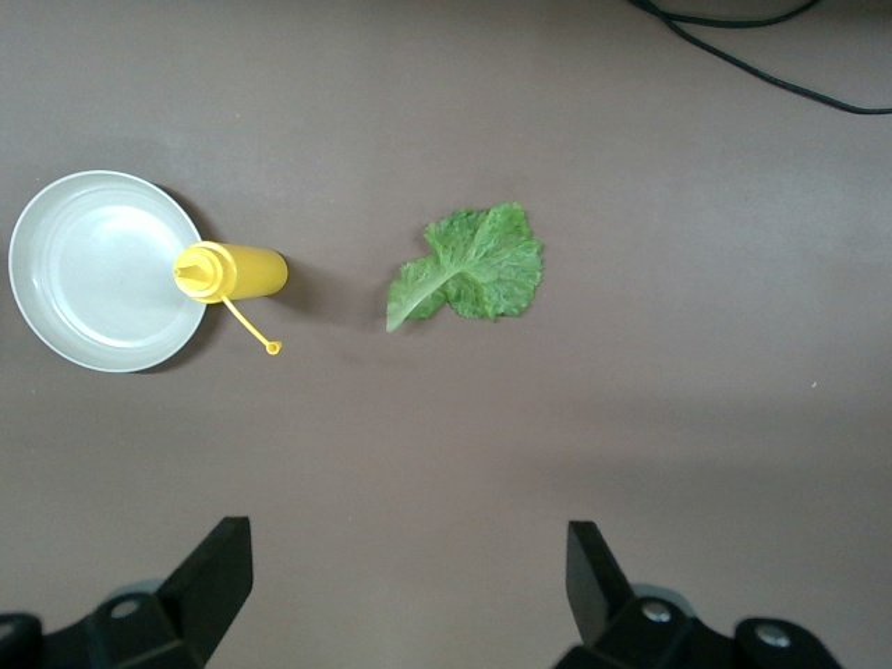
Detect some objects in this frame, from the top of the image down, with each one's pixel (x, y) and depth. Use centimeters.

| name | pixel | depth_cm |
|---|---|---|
| white plate | [92, 255] | 54.4 |
| green lettuce leaf | [482, 264] | 52.9 |
| yellow squeeze bottle | [208, 272] | 39.9 |

